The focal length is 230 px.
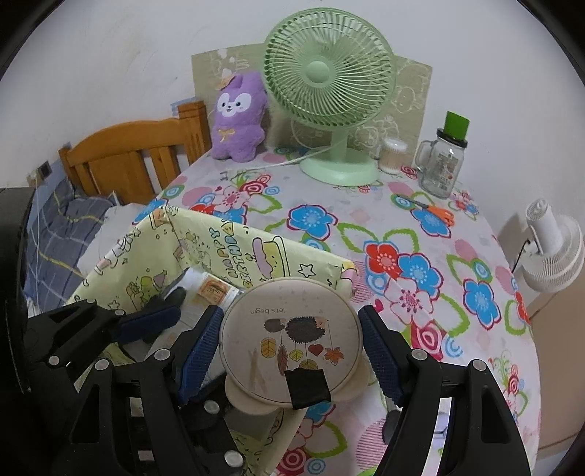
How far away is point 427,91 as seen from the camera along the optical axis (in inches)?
14.05

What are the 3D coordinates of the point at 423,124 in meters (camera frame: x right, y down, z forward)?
(0.327, -0.311, 0.419)

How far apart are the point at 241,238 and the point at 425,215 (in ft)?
1.118

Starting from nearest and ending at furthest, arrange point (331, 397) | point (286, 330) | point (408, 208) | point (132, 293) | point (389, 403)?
point (331, 397) → point (286, 330) → point (389, 403) → point (132, 293) → point (408, 208)

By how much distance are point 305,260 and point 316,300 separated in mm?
50

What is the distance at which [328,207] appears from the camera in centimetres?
36.1

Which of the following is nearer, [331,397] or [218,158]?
[331,397]

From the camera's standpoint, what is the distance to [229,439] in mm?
66

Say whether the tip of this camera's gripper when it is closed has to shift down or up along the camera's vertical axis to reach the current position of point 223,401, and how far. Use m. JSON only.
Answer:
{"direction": "down", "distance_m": 0.036}

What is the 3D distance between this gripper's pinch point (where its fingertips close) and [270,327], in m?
0.023

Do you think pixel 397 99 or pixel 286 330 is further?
pixel 397 99

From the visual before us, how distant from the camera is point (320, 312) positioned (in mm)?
114

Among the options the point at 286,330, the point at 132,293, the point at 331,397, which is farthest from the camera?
the point at 132,293

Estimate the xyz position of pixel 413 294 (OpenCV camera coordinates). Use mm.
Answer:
(151, 53, 244)

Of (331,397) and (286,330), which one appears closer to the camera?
(331,397)

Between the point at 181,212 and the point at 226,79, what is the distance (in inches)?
17.56

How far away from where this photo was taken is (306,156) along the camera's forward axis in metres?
0.449

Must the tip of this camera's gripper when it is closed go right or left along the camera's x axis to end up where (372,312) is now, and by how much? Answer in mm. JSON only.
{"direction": "right", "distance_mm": 40}

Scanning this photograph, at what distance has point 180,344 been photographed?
0.261 feet

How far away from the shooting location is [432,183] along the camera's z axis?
39.2cm

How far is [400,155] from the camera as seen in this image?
0.427 meters

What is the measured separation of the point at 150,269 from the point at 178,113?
0.501 m

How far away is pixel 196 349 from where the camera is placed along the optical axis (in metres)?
0.078

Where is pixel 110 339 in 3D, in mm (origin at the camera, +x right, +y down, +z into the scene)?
(-110, 54, 97)

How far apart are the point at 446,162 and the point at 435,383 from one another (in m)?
0.456

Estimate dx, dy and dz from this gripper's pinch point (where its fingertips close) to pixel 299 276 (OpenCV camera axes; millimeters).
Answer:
(6, -16, 47)

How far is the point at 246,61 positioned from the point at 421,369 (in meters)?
0.620
